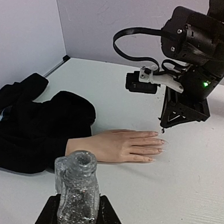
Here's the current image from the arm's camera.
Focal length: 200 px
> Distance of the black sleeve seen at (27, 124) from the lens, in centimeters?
42.0 centimeters.
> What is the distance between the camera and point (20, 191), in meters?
0.342 meters.
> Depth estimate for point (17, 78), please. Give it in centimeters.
60.5 centimeters.
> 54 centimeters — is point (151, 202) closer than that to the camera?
Yes.
